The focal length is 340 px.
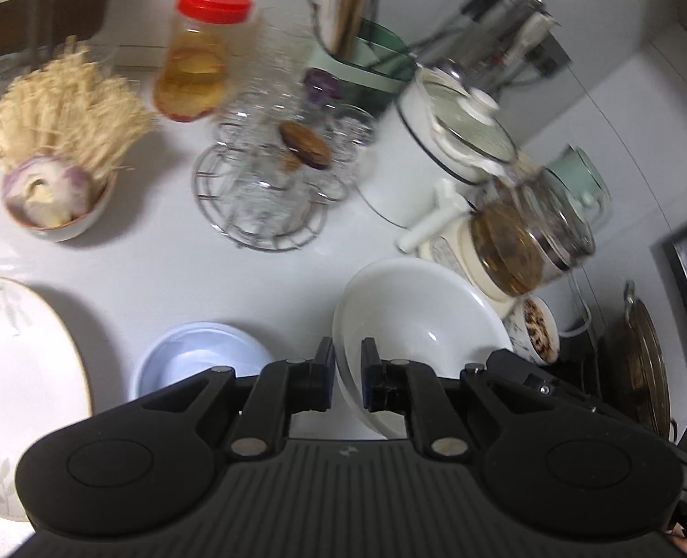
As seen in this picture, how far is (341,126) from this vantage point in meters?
0.323

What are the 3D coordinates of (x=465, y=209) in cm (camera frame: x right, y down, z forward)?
(14.1, -8.0, 37.2)

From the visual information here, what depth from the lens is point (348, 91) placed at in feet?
1.394

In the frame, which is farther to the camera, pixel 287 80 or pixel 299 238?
pixel 299 238

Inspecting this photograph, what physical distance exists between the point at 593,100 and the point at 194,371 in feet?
3.706

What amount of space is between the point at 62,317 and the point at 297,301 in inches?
9.58

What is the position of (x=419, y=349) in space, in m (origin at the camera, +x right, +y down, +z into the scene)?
(0.047, 0.044, 0.204)

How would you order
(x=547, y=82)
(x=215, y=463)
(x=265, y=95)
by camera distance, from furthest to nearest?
1. (x=547, y=82)
2. (x=265, y=95)
3. (x=215, y=463)

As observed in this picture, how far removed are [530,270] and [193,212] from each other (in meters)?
0.438

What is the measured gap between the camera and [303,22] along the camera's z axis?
346 mm

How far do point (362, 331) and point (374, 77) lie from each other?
1.216 feet

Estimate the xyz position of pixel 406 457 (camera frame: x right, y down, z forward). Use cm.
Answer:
(1.2, 3.4, 5.8)

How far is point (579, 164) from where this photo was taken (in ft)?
1.959

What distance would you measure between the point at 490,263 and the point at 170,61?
1.645ft

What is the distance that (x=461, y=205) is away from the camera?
371mm

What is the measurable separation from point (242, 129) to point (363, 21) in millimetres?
240

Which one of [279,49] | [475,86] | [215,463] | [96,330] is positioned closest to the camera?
[215,463]

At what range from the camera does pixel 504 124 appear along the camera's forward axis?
2.584ft

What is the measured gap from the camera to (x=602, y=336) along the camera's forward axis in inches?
22.12

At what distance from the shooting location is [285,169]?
286 millimetres

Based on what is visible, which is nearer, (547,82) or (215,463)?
(215,463)

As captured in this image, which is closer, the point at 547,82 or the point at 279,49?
the point at 279,49

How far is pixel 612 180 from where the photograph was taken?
0.705 metres
